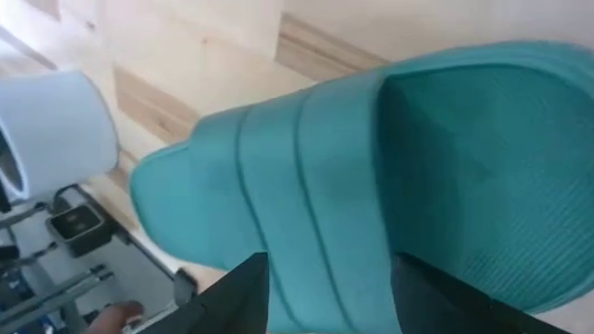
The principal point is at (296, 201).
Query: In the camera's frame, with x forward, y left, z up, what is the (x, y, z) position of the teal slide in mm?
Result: [122, -55, 15]
